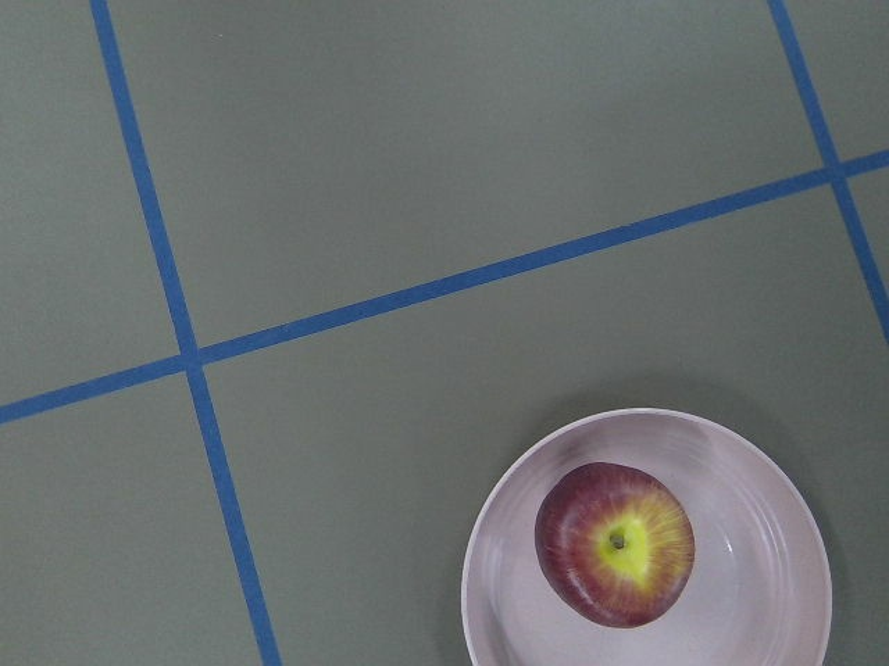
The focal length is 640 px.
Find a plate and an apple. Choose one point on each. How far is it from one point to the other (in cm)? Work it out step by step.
Plate: pixel (752, 607), depth ≈ 36.5 cm
Apple: pixel (613, 533), depth ≈ 30.4 cm
Gap across the image ≈ 11.3 cm
Depth gap = 36.5 − 30.4 = 6.1 cm
Total distance = √(gap across the image² + depth gap²) = √(11.3² + 6.1²) = 12.8 cm
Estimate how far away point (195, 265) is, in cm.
38.4
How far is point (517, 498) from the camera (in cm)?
36.0
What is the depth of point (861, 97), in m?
0.397
